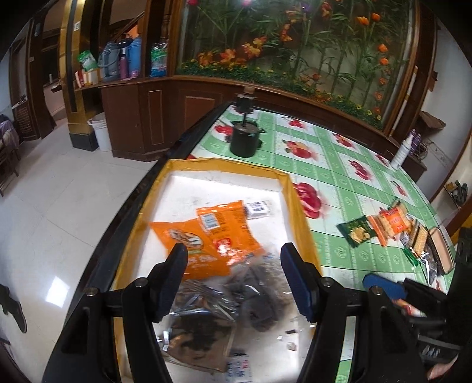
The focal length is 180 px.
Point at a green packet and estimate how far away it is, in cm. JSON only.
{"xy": [357, 230], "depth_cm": 25.6}
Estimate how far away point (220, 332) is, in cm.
12.5
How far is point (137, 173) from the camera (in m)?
1.337
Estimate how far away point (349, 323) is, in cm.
15.5
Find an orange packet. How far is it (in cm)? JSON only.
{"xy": [225, 222], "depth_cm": 22.0}
